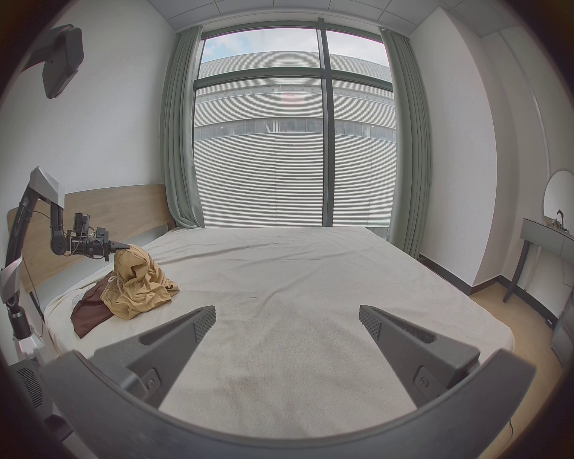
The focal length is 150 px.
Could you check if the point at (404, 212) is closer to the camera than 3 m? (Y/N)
Y.
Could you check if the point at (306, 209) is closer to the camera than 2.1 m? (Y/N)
Y.
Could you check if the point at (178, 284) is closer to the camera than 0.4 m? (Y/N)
N.
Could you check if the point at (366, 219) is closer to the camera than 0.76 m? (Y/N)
N.
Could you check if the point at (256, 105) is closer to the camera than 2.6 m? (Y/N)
Y.
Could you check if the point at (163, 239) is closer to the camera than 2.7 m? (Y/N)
Y.
